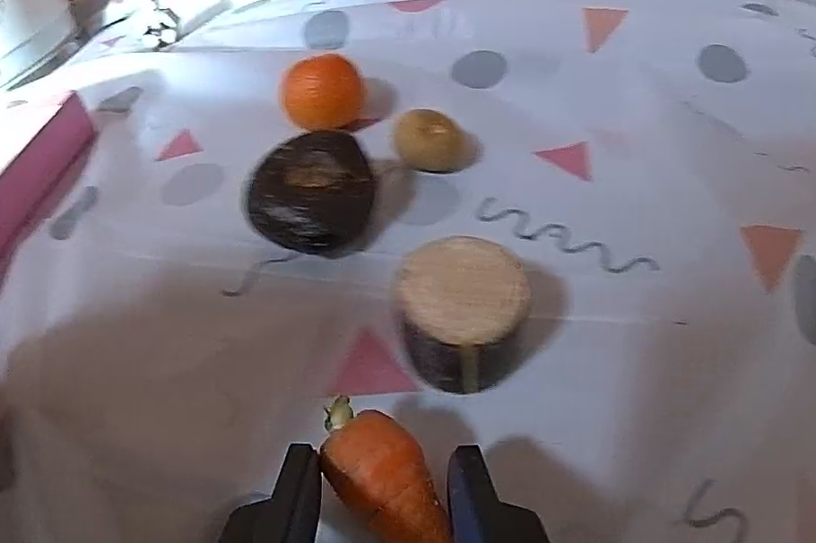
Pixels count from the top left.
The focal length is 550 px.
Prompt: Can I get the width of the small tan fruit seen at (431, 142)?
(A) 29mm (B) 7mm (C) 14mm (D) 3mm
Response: A

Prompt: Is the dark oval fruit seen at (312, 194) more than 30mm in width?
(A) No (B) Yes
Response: B

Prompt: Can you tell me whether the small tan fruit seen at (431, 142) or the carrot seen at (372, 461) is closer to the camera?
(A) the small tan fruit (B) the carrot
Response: B

